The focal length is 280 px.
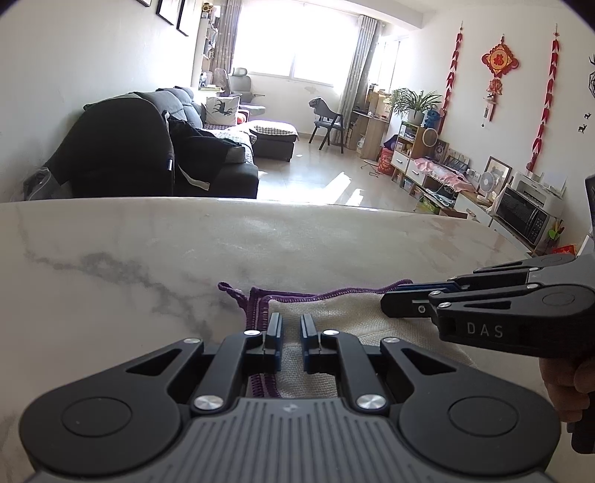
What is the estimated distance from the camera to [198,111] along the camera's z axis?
8.290ft

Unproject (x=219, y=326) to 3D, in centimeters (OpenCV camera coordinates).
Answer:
(-4.8, 4.8, 18.1)

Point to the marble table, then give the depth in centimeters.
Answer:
[148, 241], 24.4 centimeters

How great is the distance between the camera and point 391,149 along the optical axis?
346.5 centimetres

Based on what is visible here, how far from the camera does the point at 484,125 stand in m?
2.048

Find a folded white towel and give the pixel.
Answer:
(345, 315)

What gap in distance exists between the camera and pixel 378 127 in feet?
12.682

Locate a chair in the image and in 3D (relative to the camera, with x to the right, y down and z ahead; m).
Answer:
(329, 119), at (0.659, -2.294, 4.189)

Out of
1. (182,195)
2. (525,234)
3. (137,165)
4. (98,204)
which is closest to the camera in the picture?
(98,204)

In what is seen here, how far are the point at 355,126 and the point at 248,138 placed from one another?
2.661 metres

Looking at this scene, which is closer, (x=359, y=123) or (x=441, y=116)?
(x=441, y=116)

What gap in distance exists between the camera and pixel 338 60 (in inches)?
157.67

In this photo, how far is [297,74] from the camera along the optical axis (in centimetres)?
415.0

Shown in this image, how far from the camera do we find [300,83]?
4226mm

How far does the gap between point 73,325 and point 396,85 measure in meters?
4.877

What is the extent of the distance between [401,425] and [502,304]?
0.091m

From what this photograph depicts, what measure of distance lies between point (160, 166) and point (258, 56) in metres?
4.489

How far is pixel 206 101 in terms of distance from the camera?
2.746m

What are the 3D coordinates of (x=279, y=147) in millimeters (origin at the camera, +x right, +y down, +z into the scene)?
(-128, -1292, 3103)

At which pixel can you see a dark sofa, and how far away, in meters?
[156, 148], 0.771 meters
